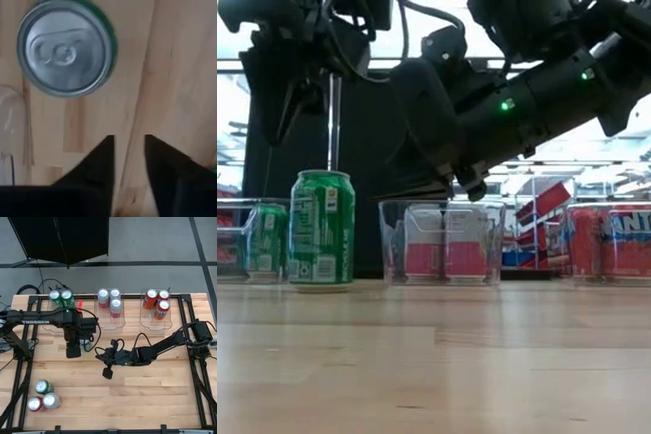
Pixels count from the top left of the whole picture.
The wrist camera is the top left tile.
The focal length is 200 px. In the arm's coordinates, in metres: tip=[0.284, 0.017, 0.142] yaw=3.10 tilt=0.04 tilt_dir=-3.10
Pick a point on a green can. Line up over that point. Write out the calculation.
Green can: pixel (66, 48)
Spot straight below the gripper: (112, 86)
Error right in the picture ≈ -0.034 m
Error up in the picture ≈ 0.051 m
Picture right, in the arm's axes = (cos(yaw), sin(yaw)) = (cos(3.10), sin(3.10)) = (-0.999, 0.042)
Picture up, in the arm's axes = (-sin(yaw), cos(yaw)) = (-0.042, -0.999)
Move = error right × picture right + error up × picture up = -0.034 × (-0.999, 0.042) + 0.051 × (-0.042, -0.999) = (0.032, -0.052) m
Goal = tip + move = (0.284, 0.017) + (0.032, -0.052) = (0.316, -0.035) m
Distance to move = √(0.032² + (-0.052)²) = 0.061 m
Lined up before moving (within 0.02 m)? 0.061 ≥ 0.02, so no
